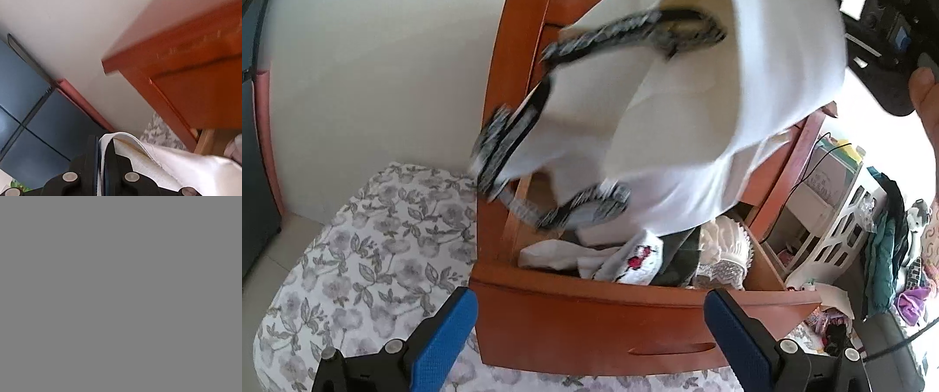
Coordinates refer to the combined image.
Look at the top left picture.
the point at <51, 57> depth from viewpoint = 1.232 meters
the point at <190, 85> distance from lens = 0.265 meters
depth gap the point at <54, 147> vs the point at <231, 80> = 1.130 meters
